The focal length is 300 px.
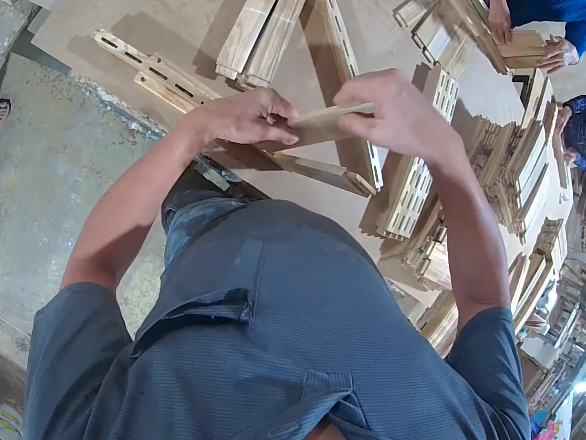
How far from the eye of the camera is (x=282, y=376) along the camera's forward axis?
18.6cm

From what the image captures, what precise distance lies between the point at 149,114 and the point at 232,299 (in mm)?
387

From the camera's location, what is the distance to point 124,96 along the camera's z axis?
42.0 centimetres

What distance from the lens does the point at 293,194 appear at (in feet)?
1.896

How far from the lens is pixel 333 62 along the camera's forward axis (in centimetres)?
52.1

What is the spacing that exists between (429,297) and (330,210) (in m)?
0.497

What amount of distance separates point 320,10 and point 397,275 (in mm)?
660

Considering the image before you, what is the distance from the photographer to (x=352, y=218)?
651 mm

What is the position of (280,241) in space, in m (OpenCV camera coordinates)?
(-0.012, 0.022, 0.298)

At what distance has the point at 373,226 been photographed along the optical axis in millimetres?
670

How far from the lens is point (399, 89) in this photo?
0.825ft

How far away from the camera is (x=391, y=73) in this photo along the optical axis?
0.258 metres

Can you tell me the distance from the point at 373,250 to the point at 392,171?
189 millimetres

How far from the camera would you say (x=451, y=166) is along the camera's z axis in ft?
0.884

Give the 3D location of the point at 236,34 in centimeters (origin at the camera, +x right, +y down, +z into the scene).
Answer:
(-8.9, -31.3, 42.1)

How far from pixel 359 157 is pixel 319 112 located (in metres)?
0.291

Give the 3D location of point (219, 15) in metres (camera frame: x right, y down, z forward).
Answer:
(-0.122, -0.365, 0.423)
